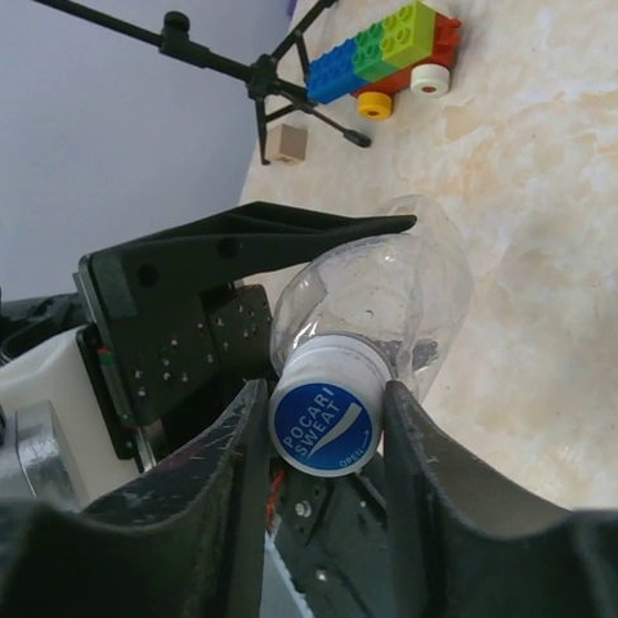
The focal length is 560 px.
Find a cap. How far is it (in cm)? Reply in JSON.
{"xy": [335, 374], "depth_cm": 13.1}
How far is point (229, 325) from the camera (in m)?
0.235
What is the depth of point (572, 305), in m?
0.304
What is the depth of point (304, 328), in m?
0.175
